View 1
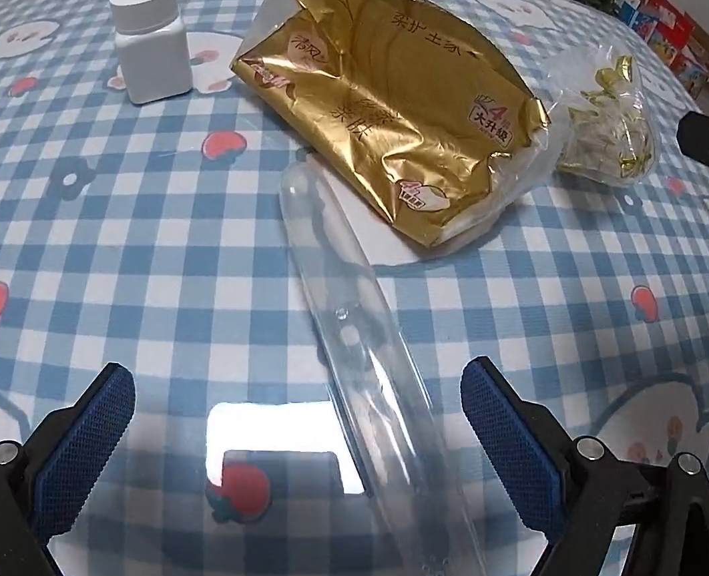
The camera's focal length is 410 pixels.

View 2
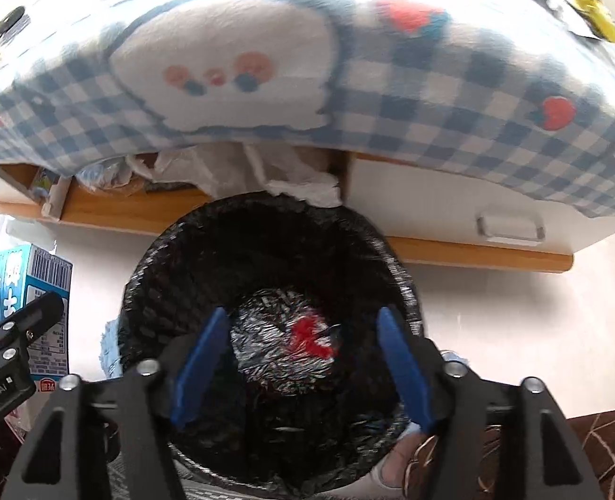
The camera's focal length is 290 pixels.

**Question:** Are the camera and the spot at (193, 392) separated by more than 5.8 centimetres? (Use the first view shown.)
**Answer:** yes

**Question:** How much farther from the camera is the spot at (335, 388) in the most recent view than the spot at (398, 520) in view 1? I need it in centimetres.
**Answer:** 24.6 centimetres

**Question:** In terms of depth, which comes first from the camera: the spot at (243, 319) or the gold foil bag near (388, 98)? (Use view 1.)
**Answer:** the spot at (243, 319)

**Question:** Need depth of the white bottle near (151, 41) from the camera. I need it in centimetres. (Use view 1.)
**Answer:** 17.0 centimetres

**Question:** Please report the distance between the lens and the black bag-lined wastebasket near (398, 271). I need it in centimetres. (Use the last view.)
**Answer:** 24.5 centimetres

